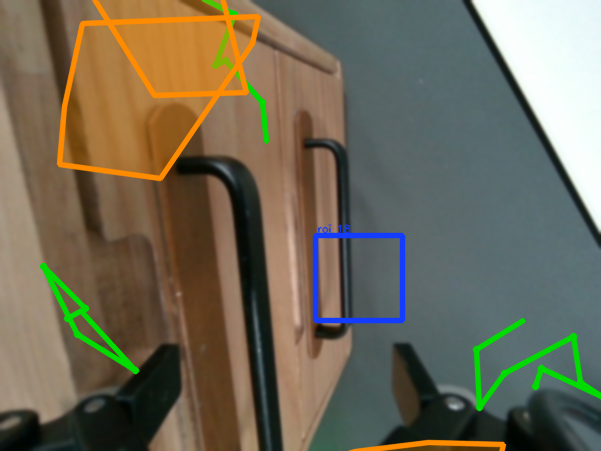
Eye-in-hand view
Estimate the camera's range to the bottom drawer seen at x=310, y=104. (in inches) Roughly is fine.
It's roughly 12 inches from the lens.
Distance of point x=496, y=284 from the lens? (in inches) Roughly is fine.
15 inches from the camera.
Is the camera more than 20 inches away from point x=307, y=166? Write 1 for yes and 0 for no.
0
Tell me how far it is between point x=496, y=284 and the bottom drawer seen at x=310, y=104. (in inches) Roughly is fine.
They're about 11 inches apart.
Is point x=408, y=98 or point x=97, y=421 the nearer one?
The closer one is point x=97, y=421.
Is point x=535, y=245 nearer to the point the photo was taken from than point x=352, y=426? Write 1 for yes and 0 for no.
1
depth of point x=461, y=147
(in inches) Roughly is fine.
It's roughly 14 inches from the lens.
